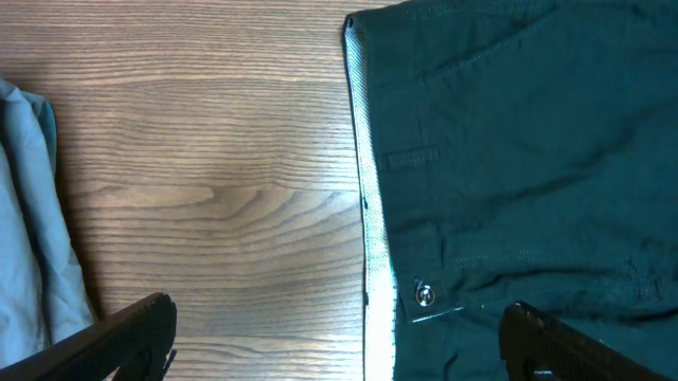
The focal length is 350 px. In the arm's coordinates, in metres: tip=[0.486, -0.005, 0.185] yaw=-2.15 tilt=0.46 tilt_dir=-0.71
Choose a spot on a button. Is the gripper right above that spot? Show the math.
Button: pixel (425, 295)
Where the gripper would land: (324, 232)
Error right in the picture ≈ 0.083 m
Error up in the picture ≈ -0.051 m
Picture right, in the arm's axes = (cos(yaw), sin(yaw)) = (cos(-2.15), sin(-2.15)) = (-0.547, -0.837)
Picture up, in the arm's axes = (-sin(yaw), cos(yaw)) = (0.837, -0.547)
Move = error right · picture right + error up · picture up = 0.083 · (-0.547, -0.837) + (-0.051) · (0.837, -0.547) = (-0.088, -0.042) m
New position = tip + move = (0.486, -0.005) + (-0.088, -0.042) = (0.398, -0.047) m
Distance to move = √((-0.088)² + (-0.042)²) = 0.098 m
Lined up (within 0.02 m)? 0.098 ≥ 0.02, so no
